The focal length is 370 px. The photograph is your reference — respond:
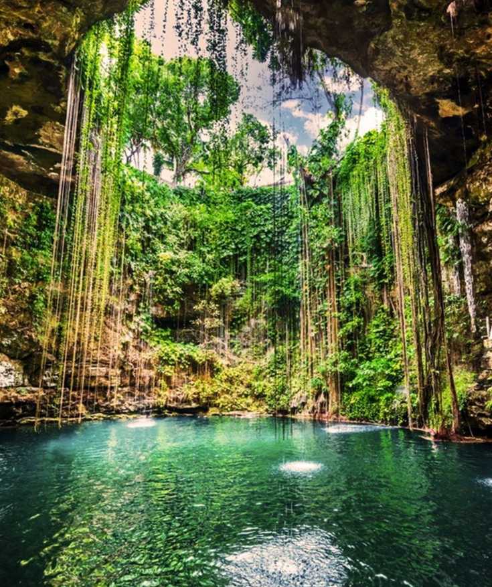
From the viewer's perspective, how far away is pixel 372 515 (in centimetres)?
341

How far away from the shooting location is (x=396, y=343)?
938cm

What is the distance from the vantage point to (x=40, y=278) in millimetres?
9422

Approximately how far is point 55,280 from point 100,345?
2175 mm

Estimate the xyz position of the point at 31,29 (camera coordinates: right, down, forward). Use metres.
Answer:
(-2.97, -3.67, 5.14)

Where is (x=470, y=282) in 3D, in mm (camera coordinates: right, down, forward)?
(4224, -202, 6984)

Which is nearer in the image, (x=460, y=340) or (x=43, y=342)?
(x=460, y=340)

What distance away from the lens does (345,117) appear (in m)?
10.9

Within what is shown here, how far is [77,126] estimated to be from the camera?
7473 millimetres

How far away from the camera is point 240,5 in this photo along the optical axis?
19.6 feet

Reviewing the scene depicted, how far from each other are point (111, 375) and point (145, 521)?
306 inches

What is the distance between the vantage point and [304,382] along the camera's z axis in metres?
11.2

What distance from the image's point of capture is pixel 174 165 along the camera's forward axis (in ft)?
51.0

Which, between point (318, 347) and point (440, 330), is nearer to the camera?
point (440, 330)

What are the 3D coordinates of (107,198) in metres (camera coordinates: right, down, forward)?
(-3.47, -2.38, 9.27)

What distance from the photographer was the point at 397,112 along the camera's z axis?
6980 millimetres

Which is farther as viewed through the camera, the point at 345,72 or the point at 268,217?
the point at 268,217

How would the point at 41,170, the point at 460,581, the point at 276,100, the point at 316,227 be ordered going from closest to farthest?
1. the point at 460,581
2. the point at 276,100
3. the point at 41,170
4. the point at 316,227

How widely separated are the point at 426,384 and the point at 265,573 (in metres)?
5.32

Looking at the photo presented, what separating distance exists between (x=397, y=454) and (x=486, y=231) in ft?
13.7

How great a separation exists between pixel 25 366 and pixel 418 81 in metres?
9.93

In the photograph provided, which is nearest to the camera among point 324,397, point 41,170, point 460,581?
point 460,581

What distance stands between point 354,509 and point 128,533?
2079mm
